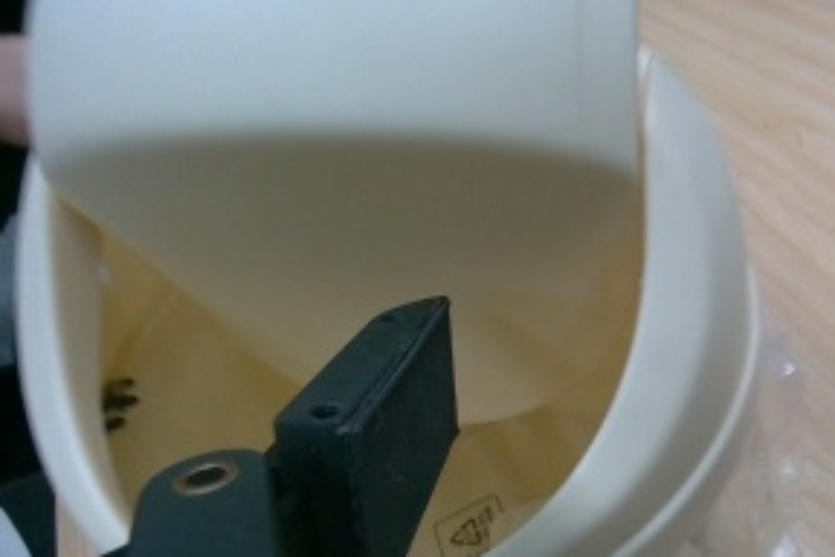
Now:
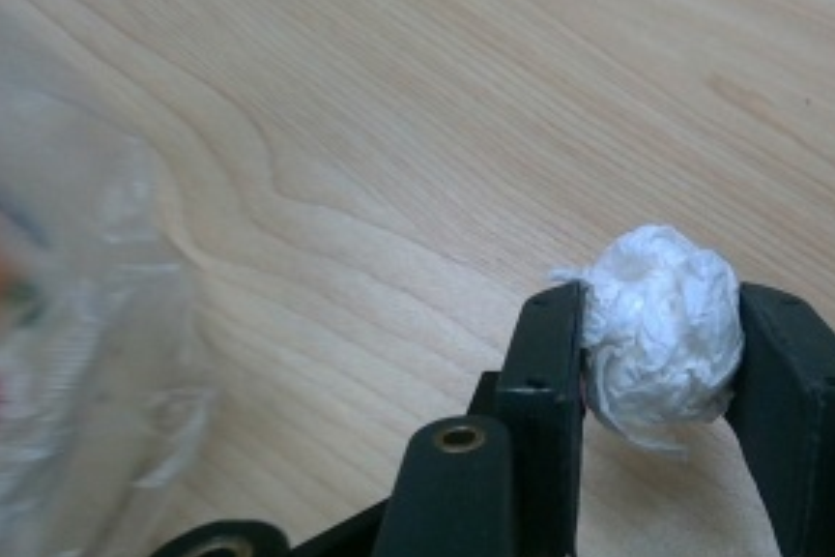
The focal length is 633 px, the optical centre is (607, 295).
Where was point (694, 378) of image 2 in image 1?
out of view
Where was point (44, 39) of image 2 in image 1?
hidden
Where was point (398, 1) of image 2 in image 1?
[830, 300]
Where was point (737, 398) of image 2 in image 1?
on the gripper
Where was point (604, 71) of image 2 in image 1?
out of view
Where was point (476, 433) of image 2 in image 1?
on the gripper
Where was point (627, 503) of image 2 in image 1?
out of view
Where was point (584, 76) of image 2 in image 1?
out of view
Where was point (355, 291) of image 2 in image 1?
[827, 525]
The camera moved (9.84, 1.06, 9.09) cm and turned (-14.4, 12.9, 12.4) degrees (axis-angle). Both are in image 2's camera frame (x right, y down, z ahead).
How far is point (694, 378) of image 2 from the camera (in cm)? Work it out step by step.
Same point in image 1: out of view, so can't triangulate
Depth by eye ≈ 9.0 cm
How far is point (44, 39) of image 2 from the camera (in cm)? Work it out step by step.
Same point in image 1: hidden, so can't triangulate
Depth by eye ≈ 20.9 cm
